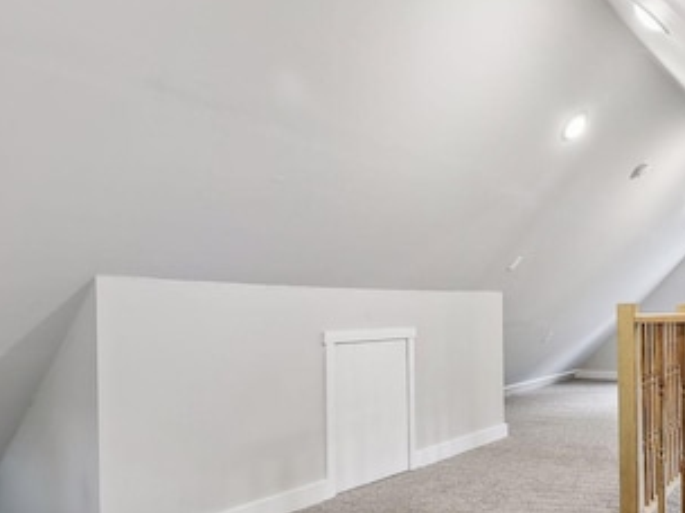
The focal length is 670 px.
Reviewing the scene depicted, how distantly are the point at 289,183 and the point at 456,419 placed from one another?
7.79 feet

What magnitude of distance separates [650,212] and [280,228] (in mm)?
3937

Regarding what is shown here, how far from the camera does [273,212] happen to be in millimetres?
2940

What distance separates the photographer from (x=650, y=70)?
12.4 ft

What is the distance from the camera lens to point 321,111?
264cm

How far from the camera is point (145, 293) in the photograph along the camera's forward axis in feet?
9.44

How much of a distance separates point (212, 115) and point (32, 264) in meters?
0.79

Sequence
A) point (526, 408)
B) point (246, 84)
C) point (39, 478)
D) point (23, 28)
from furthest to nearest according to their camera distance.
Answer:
point (526, 408)
point (39, 478)
point (246, 84)
point (23, 28)

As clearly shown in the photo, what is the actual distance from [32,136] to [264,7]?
2.51ft

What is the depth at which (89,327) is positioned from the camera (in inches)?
109

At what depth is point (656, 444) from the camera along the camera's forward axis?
2744 mm

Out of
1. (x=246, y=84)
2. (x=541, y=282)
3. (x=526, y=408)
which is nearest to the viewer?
(x=246, y=84)

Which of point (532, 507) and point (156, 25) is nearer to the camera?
point (156, 25)

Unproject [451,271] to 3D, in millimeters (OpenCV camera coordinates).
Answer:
(719, 98, 4275)

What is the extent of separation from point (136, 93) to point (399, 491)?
2397mm

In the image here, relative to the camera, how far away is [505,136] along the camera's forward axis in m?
3.44

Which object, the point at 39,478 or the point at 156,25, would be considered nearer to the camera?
the point at 156,25

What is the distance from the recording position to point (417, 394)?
4.18 metres

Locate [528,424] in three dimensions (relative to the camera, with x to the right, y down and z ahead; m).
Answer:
(1.59, 1.44, 5.44)

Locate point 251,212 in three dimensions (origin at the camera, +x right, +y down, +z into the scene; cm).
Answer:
(-34, -17, 287)

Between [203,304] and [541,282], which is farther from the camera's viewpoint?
[541,282]

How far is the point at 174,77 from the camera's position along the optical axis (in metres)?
2.22

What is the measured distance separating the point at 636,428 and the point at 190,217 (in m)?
2.04
